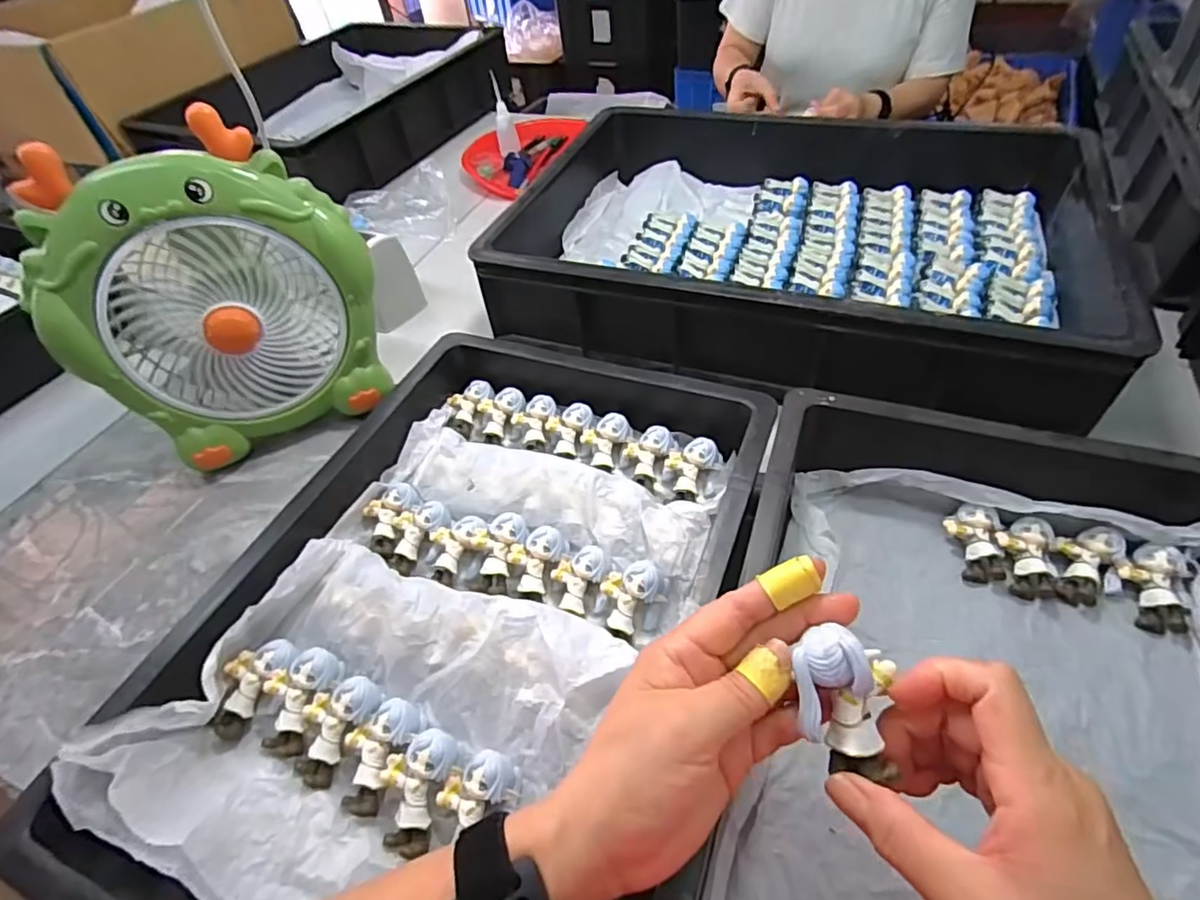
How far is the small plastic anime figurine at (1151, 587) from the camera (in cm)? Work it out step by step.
Endpoints: (1154, 544), (1154, 633)
Physical size ~ 6.2 cm
Size in the image = 633 - 544 = 89 px
Focal length ~ 590 px
Depth = focal length * physical size / size in the image = 590 * 6.2 / 89 = 41.1 cm
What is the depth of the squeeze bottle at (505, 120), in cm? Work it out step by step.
Endpoints: (489, 70), (505, 157)
Physical size ~ 15.4 cm
Size in the image = sqrt((505 - 489)**2 + (157 - 70)**2) = 88 px
Depth = focal length * physical size / size in the image = 590 * 15.4 / 88 = 103.2 cm
